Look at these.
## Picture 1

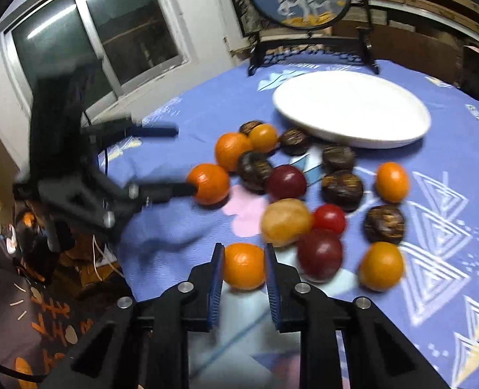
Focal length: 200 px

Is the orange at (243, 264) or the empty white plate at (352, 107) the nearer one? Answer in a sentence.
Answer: Looking at the orange at (243, 264) and the empty white plate at (352, 107), what sits nearer the lens is the orange.
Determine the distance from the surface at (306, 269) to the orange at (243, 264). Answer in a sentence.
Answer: Measured point to point, the surface at (306, 269) and the orange at (243, 264) are 4 centimeters apart.
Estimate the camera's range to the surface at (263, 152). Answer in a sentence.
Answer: The surface at (263, 152) sits 24 centimeters from the camera.
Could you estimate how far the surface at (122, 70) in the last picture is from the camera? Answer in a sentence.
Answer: The camera sees the surface at (122, 70) in the last picture at a depth of 100 centimeters.
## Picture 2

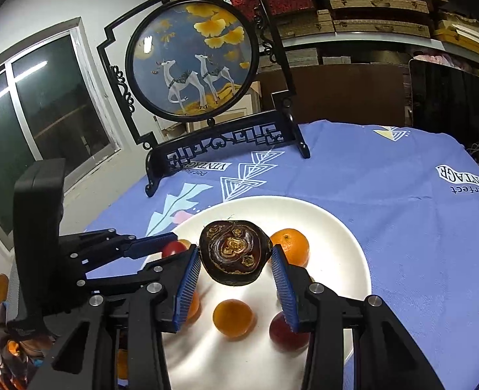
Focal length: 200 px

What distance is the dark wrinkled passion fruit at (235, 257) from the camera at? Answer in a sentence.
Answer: The dark wrinkled passion fruit at (235, 257) is at a depth of 11 centimeters.
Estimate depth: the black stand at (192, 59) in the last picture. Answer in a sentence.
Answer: Looking through the camera, the black stand at (192, 59) in the last picture is about 36 centimeters away.
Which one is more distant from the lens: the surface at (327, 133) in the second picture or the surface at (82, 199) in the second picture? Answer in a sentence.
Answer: Of the pair the surface at (327, 133) in the second picture and the surface at (82, 199) in the second picture, the one farther out is the surface at (82, 199) in the second picture.
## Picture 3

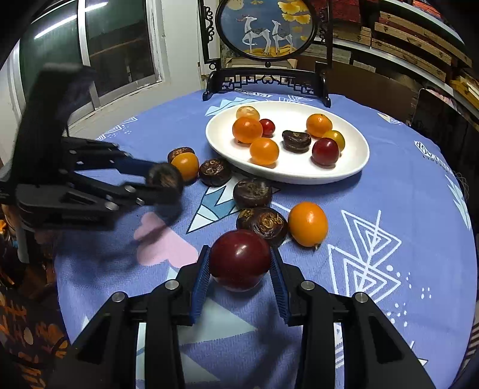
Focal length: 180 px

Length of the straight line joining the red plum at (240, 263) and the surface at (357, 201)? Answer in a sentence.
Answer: distance from the red plum at (240, 263) to the surface at (357, 201) is roughly 17 centimeters
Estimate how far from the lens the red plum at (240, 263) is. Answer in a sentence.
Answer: The depth of the red plum at (240, 263) is 10 centimeters.
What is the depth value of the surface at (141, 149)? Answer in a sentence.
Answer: Looking through the camera, the surface at (141, 149) is about 31 centimeters away.
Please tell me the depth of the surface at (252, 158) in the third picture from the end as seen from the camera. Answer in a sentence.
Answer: The image puts the surface at (252, 158) in the third picture from the end at a depth of 20 centimeters.
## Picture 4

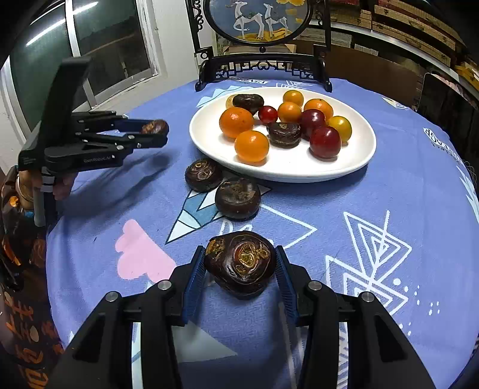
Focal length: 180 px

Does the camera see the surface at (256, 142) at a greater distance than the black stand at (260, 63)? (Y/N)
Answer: N
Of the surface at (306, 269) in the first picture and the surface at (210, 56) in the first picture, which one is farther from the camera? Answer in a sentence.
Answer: When the surface at (210, 56) in the first picture and the surface at (306, 269) in the first picture are compared by camera distance, the farther is the surface at (210, 56) in the first picture.
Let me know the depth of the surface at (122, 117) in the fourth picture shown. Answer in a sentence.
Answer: The distance between the lens and the surface at (122, 117) in the fourth picture shown is 19 centimeters.
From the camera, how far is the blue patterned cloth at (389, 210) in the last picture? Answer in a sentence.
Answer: The distance between the lens and the blue patterned cloth at (389, 210) in the last picture is 15 centimeters.
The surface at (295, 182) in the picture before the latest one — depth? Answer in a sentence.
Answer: From where the picture was taken, the surface at (295, 182) in the picture before the latest one is about 19 centimeters away.
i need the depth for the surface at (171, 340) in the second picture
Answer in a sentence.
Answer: The camera depth at the surface at (171, 340) in the second picture is 17 centimeters.
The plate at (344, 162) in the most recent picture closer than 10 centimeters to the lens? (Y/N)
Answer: N
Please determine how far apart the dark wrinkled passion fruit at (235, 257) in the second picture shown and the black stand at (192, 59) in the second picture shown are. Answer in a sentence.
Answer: The Euclidean distance from the dark wrinkled passion fruit at (235, 257) in the second picture shown to the black stand at (192, 59) in the second picture shown measures 42 centimeters.
